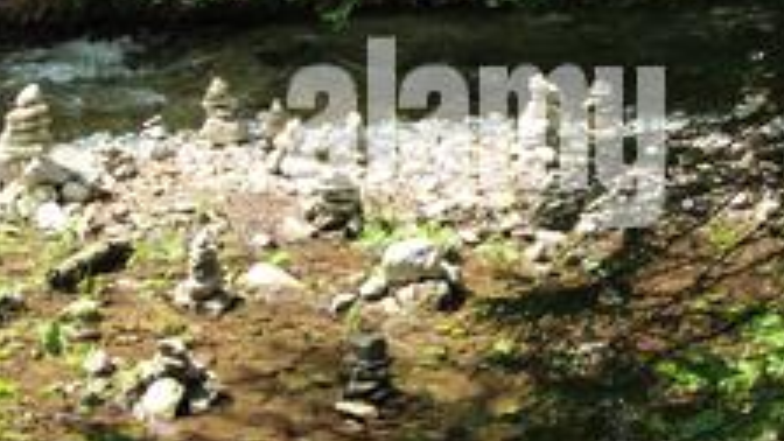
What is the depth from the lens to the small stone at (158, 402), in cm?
828.1
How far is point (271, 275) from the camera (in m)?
9.836
